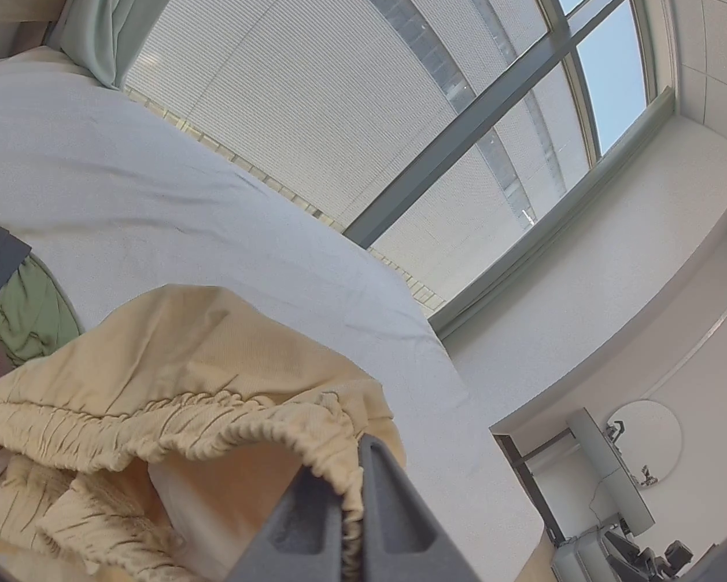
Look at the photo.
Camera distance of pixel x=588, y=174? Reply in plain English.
Judging by eye, pixel x=588, y=174 is 1.73 m from the camera.
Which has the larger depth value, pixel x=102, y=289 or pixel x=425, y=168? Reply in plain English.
Of pixel x=102, y=289 and pixel x=425, y=168, the one with the larger depth is pixel x=425, y=168.
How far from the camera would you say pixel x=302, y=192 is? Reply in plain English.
Relative to the camera, pixel x=302, y=192 sits at a depth of 1.38 m.
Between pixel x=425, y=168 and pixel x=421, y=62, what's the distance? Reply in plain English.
In the real scene, pixel x=425, y=168 and pixel x=421, y=62 are separated by 0.50 m, point to point.
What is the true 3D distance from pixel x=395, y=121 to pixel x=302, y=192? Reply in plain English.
A string stretched from pixel x=395, y=121 to pixel x=302, y=192 would measure 0.56 m.
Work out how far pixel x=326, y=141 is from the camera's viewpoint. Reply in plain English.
From where the picture was taken, pixel x=326, y=141 is about 1.25 m away.
